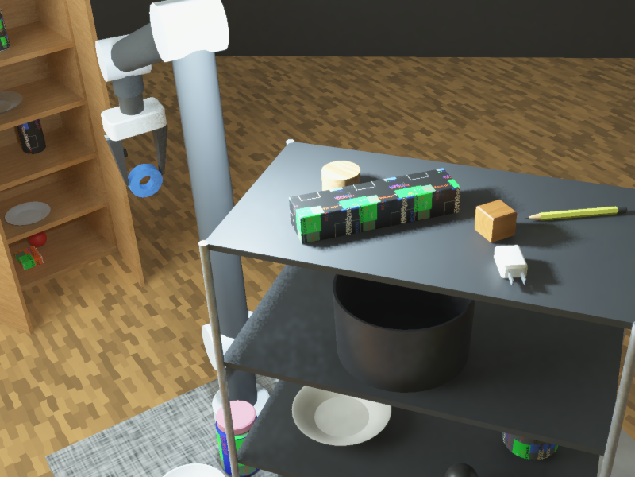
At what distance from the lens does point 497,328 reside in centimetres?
106.5

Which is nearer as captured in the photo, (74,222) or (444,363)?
(444,363)

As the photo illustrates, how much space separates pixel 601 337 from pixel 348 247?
363 millimetres

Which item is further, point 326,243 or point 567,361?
point 567,361

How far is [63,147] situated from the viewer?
2819mm

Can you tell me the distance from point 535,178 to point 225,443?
24.84 inches

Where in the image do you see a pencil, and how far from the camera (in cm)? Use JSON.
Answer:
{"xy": [579, 213], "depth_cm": 94.5}

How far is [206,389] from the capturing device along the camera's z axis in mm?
1513

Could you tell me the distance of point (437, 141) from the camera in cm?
361.0

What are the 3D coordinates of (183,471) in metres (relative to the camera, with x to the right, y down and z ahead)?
(-0.214, 0.372, 1.334)

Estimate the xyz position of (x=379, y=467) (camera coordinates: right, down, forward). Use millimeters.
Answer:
(82, 305, 1109)

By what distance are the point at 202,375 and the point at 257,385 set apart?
101.8 centimetres

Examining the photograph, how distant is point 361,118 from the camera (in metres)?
3.829

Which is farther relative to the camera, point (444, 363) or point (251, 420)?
point (251, 420)

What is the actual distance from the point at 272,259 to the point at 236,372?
49.9 cm

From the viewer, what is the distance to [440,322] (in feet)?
3.522

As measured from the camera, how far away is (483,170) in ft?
3.442

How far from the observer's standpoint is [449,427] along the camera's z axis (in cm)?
116.4
